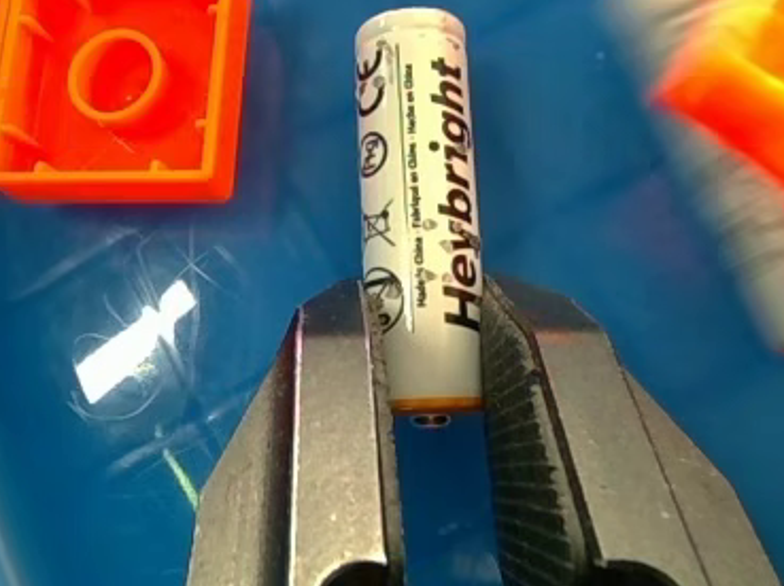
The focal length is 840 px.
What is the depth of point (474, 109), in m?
0.119
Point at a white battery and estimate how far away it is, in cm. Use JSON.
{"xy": [417, 192], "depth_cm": 10.3}
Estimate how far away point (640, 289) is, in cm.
10.7
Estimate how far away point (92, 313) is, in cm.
12.2
